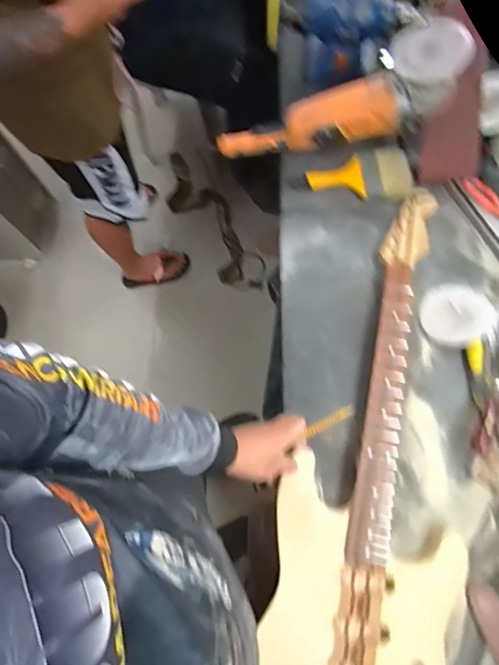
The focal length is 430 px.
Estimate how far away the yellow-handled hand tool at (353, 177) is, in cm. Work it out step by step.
Opposite edges: (308, 187), (408, 163)
True span across the view ≈ 19.7 cm
Span in the image = √((408 - 308)² + (187 - 163)²) = 103 px
Distance from the camera = focal length × true span / span in the image = 430 × 19.7 / 103 = 82.2 cm
